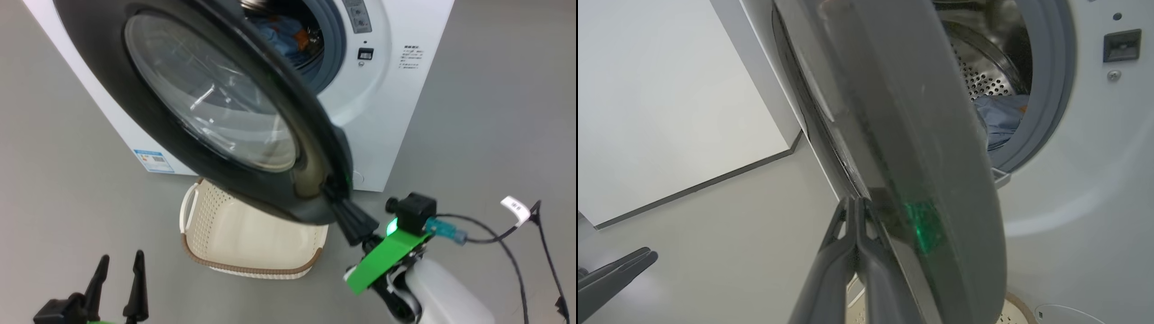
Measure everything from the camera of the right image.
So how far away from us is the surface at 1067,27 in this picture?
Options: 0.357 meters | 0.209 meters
0.209 meters
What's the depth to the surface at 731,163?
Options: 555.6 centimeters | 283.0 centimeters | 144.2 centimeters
144.2 centimeters
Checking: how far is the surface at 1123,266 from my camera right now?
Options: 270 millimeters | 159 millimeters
270 millimeters
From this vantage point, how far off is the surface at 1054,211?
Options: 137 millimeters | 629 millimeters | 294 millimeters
294 millimeters
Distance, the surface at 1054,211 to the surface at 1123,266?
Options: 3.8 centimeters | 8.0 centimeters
8.0 centimeters
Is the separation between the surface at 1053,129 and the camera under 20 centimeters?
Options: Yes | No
No
